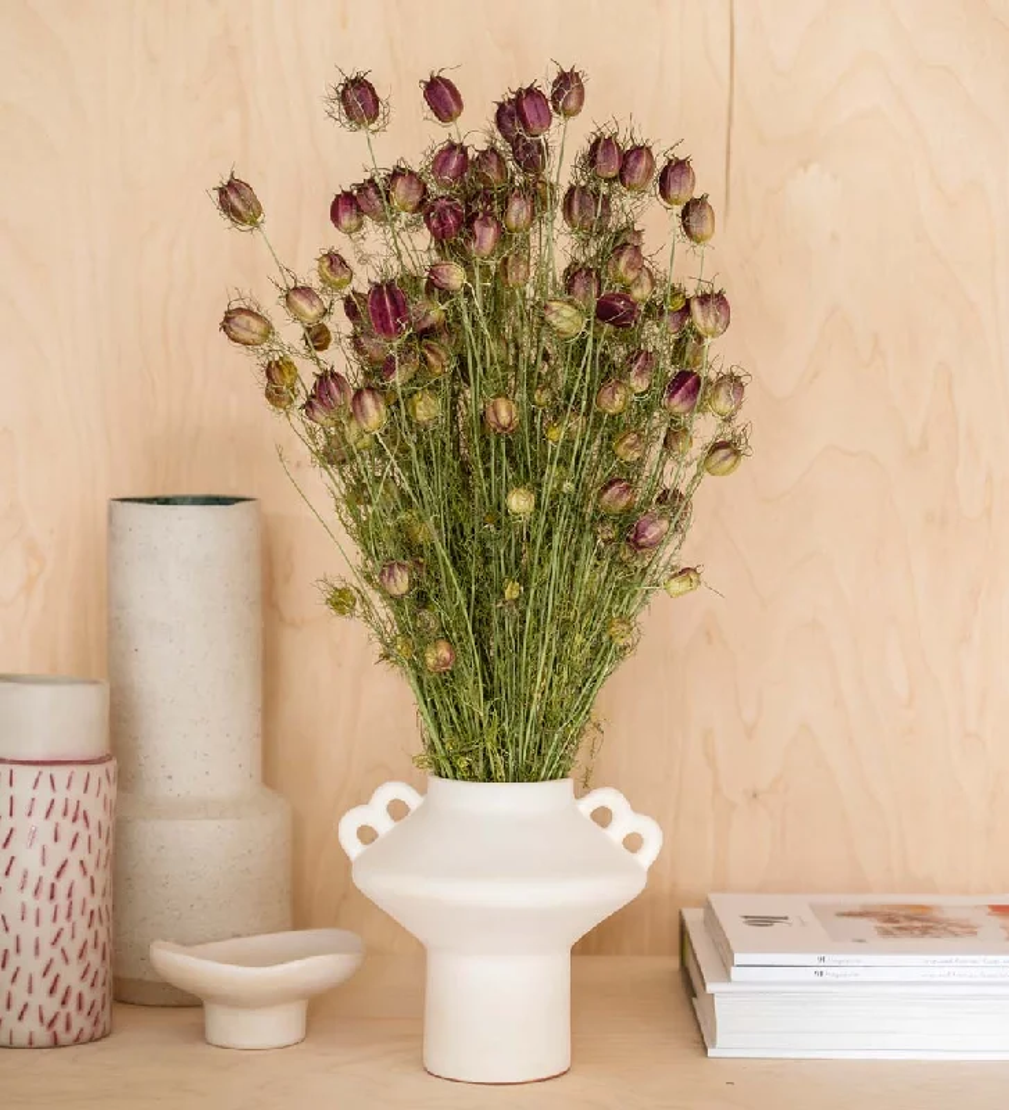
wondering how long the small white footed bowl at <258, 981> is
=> 13 cm
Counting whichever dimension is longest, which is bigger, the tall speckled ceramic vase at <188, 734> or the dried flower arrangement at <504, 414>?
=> the dried flower arrangement
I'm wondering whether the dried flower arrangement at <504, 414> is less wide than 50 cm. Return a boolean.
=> true
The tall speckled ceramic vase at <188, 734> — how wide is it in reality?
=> 11 cm
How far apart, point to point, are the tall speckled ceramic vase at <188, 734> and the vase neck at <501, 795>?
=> 31 cm
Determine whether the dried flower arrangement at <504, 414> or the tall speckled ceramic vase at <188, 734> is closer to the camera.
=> the dried flower arrangement
